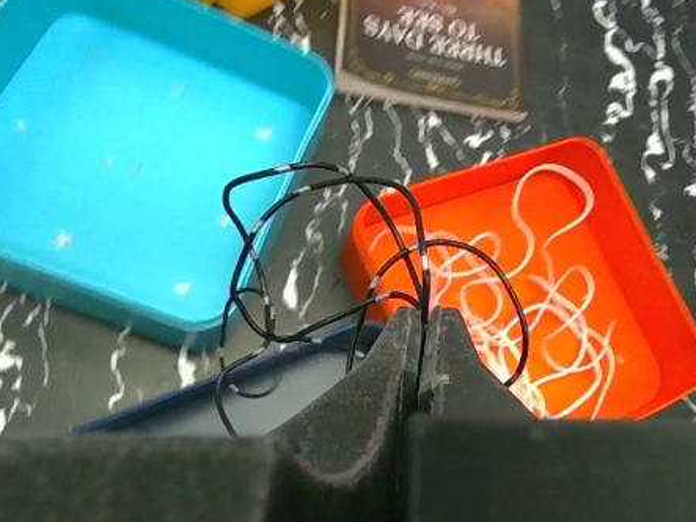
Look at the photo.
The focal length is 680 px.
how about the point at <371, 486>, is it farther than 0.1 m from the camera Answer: no
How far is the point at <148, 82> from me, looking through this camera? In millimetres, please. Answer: 465 mm from the camera.
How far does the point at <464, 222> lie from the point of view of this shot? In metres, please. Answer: The camera is 0.47 m from the point at <464, 222>.
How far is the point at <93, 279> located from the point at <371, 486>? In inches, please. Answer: I'd say 15 in.
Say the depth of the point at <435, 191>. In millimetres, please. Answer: The camera is 438 mm from the point at <435, 191>.
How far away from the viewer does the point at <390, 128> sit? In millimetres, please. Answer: About 488 mm from the camera.
